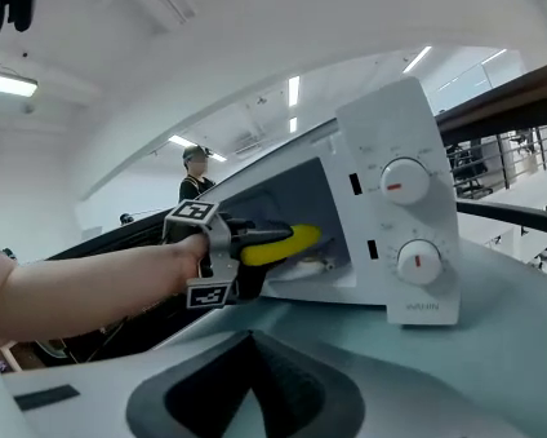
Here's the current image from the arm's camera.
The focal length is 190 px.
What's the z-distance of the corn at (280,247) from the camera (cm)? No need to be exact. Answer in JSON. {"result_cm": 29}
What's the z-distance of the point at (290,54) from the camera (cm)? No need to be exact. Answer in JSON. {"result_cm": 169}
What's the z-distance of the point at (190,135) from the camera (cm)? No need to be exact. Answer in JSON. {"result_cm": 419}
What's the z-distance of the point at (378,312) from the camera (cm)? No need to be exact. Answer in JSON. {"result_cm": 24}
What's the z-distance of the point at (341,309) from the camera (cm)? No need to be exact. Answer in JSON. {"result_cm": 27}
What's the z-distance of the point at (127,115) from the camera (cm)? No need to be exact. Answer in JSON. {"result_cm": 191}
